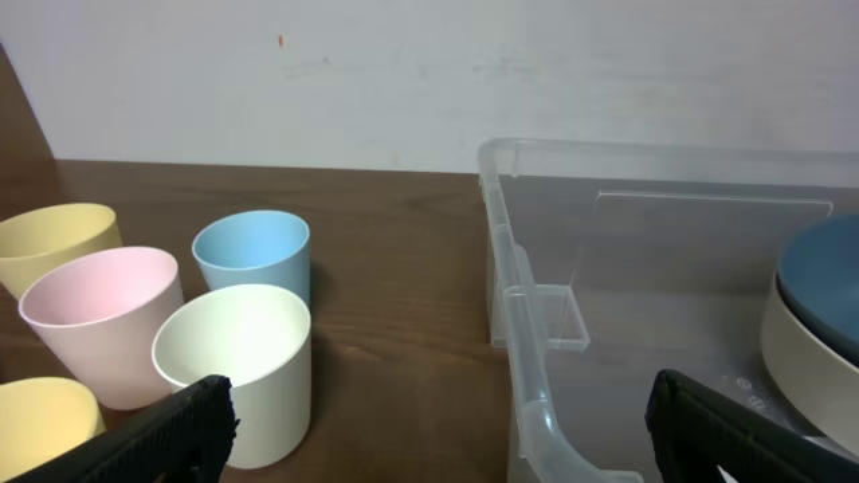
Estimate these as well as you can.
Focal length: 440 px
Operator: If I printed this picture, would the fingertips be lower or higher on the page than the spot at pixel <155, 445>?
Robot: higher
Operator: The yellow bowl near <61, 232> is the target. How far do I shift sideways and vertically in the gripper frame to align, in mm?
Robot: 282 mm left / 65 mm down
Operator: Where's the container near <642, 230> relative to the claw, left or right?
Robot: right
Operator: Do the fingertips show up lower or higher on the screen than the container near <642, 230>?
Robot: lower
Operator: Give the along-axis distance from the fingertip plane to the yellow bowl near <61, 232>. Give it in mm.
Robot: 225 mm
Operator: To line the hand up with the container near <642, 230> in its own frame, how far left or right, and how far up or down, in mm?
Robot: 171 mm right / 75 mm down
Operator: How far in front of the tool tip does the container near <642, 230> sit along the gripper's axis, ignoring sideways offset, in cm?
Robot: 25.2 cm
